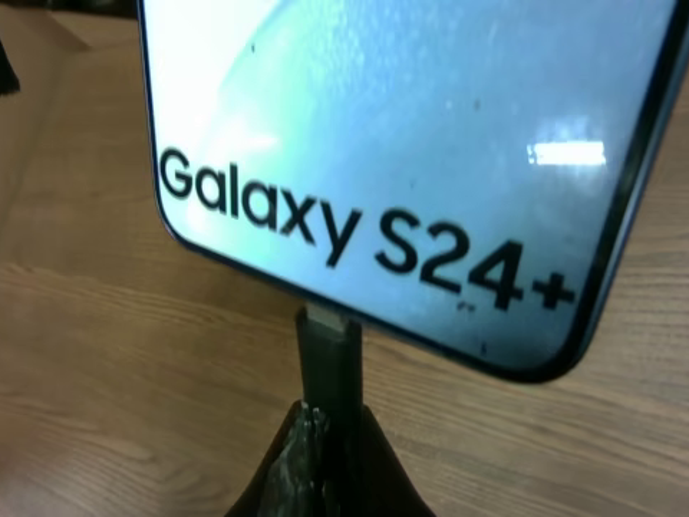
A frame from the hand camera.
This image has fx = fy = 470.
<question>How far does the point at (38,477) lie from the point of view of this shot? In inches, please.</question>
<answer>21.5</answer>
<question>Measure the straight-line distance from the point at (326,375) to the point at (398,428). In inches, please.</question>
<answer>12.7</answer>
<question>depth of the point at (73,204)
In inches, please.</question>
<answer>26.7</answer>
